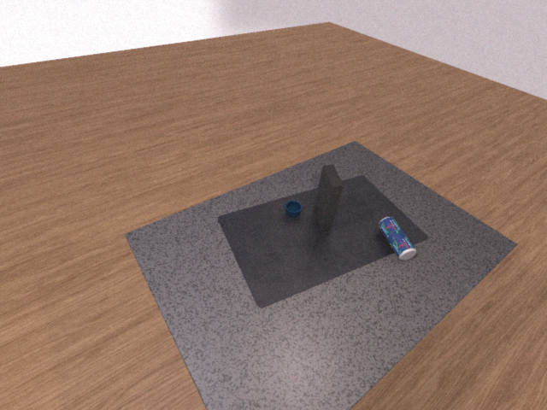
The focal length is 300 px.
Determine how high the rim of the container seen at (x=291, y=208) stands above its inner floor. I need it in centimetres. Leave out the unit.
2.3

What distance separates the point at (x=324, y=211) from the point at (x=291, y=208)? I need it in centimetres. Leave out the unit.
13.6

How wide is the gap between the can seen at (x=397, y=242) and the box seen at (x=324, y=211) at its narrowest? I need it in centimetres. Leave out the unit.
14.8

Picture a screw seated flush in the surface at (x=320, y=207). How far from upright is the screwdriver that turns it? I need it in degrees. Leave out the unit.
90

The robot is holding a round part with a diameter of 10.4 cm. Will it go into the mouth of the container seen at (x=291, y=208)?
No.

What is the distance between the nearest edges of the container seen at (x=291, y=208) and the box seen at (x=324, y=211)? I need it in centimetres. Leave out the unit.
4.6

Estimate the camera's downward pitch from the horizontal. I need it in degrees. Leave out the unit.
44

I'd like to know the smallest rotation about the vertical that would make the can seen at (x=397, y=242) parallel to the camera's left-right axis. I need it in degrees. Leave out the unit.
77

